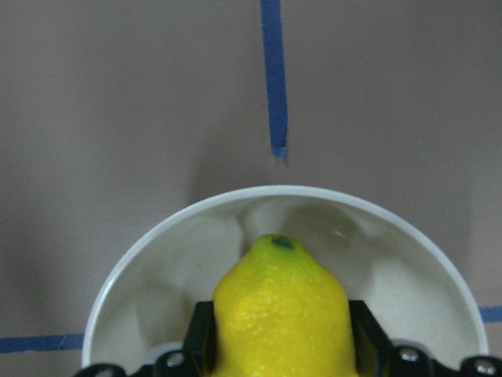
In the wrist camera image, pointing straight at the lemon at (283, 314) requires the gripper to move up.
